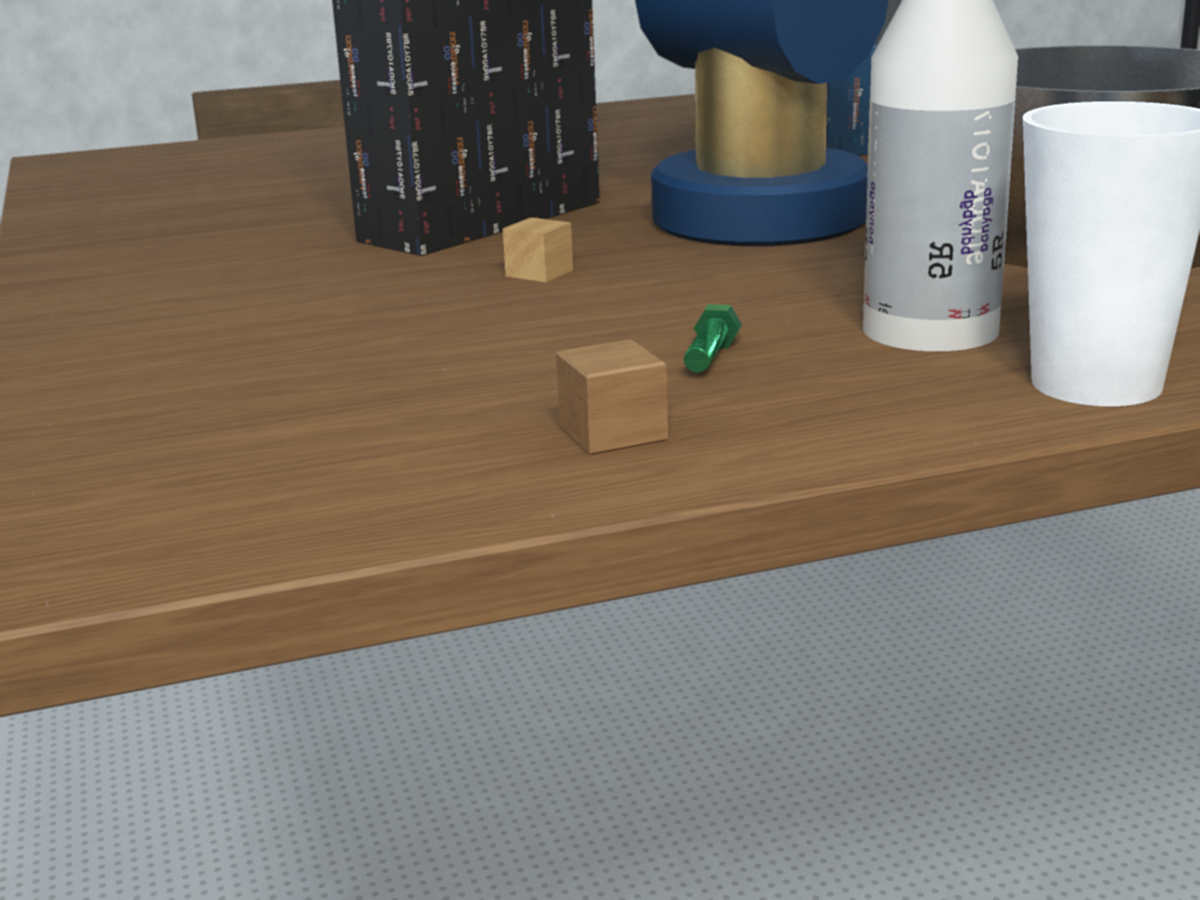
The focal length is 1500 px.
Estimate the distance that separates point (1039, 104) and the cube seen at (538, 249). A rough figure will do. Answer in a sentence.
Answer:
The distance separating point (1039, 104) and the cube seen at (538, 249) is roughly 27 cm.
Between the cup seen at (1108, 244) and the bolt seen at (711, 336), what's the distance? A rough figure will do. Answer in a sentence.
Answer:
In the real scene, the cup seen at (1108, 244) and the bolt seen at (711, 336) are separated by 18 cm, point to point.
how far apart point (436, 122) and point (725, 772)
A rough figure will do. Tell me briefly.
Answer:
As the crow flies, point (436, 122) to point (725, 772) is 98 cm.
